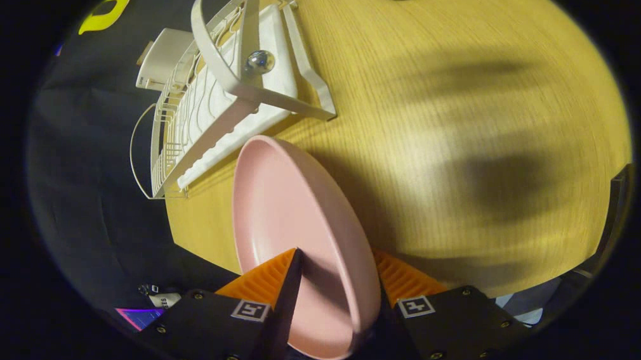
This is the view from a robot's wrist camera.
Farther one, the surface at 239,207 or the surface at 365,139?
The surface at 239,207.
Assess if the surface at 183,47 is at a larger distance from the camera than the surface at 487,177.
Yes.
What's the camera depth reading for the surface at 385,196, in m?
0.128 meters.
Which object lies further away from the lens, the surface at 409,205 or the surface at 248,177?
Farther: the surface at 248,177
